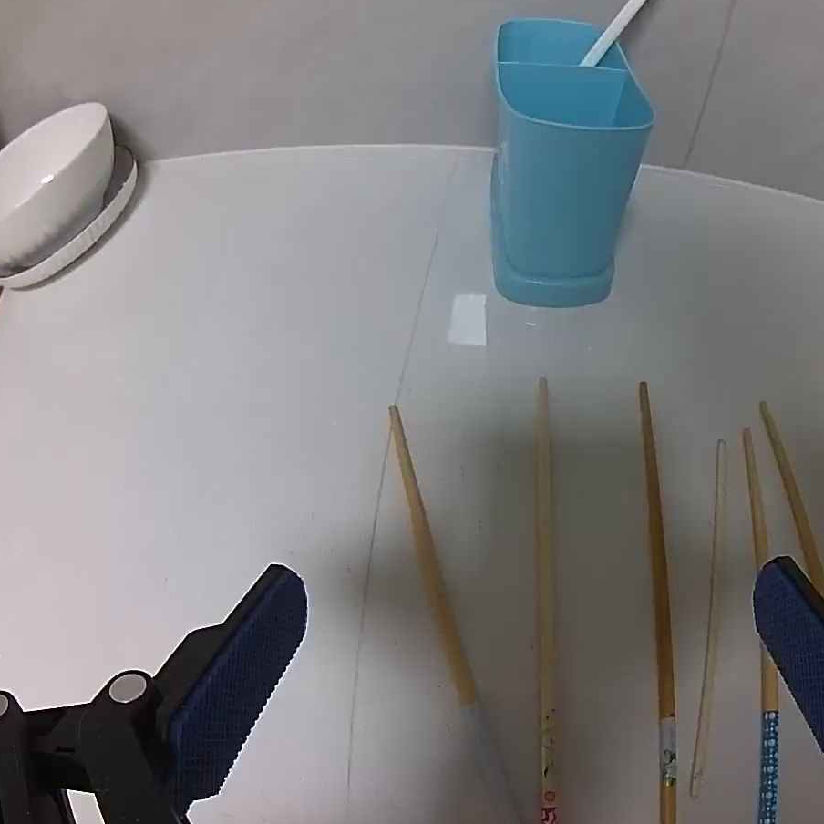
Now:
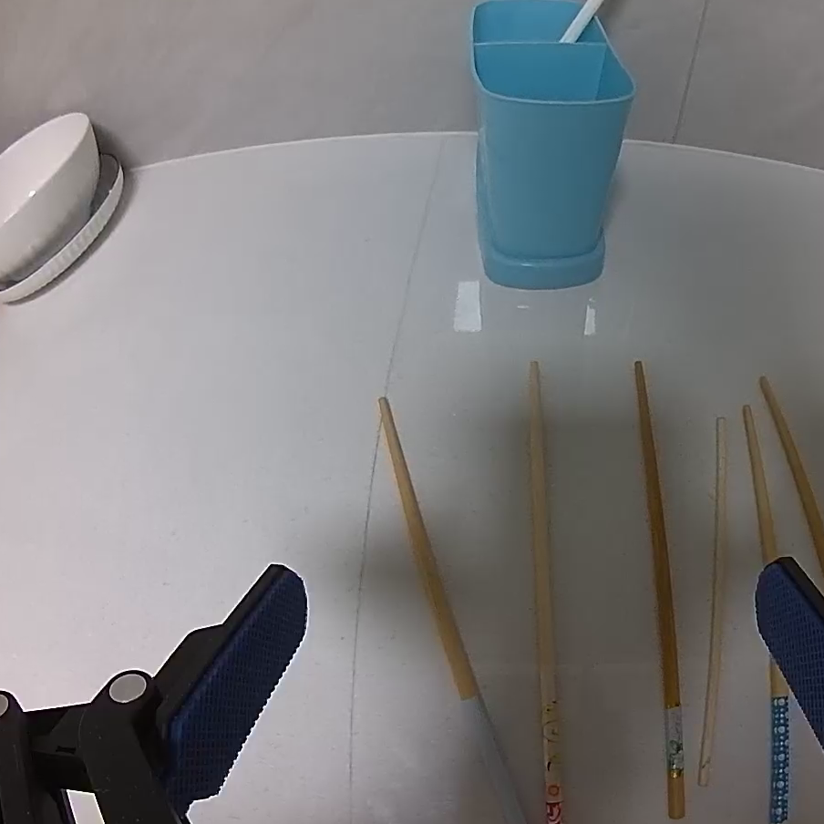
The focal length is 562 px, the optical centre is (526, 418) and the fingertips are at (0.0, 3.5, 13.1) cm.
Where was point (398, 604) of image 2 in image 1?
[401, 612]
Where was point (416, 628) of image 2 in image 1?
[418, 636]
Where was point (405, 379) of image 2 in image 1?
[415, 390]
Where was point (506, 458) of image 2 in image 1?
[512, 472]
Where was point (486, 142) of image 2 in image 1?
[506, 161]
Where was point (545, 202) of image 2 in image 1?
[560, 224]
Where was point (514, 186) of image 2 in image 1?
[531, 207]
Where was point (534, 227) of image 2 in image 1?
[548, 247]
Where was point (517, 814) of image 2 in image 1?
[513, 819]
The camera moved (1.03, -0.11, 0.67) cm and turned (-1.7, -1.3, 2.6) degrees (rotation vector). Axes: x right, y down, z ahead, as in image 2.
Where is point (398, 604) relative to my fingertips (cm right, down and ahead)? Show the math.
Same point in image 1: (401, 612)
Lens distortion: small
Without the rotation = (401, 612) rotated by (1.7, 1.3, -2.6) degrees = (424, 598)
Disparity in x = 424 - 398 = 26 px
Pixels from centre = 424 - 526 = -102 px
Depth = (focal length × move right - pixels from centre × move ahead) / disparity = (562 × 1.03 - (-102) × 0.67) / 26 = (578.86 - (-68.34)) / 26 = 647.2 / 26 = 24.9 cm
Right of the camera ≈ -6.0 cm
Down from the camera ≈ 8.7 cm
From the fingertips = (right, down, depth) - fingertips = (-6.0, 8.7, 24.9) - (0.0, 3.5, 13.1) = (-6.0, 5.2, 11.8) cm
Between the fingers? no
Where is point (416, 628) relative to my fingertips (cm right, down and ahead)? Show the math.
Same point in image 1: (418, 636)
Lens distortion: small
Without the rotation = (418, 636) rotated by (1.7, 1.3, -2.6) degrees = (442, 621)
Disparity in x = 442 - 416 = 26 px
Pixels from centre = 442 - 526 = -84 px
Depth = (focal length × move right - pixels from centre × move ahead) / disparity = (562 × 1.03 - (-84) × 0.67) / 26 = (578.86 - (-56.28)) / 26 = 635.14 / 26 = 24.4 cm
Right of the camera ≈ -5.1 cm
Down from the camera ≈ 9.7 cm
From the fingertips = (right, down, depth) - fingertips = (-5.1, 9.7, 24.4) - (0.0, 3.5, 13.1) = (-5.1, 6.2, 11.3) cm
Between the fingers? no
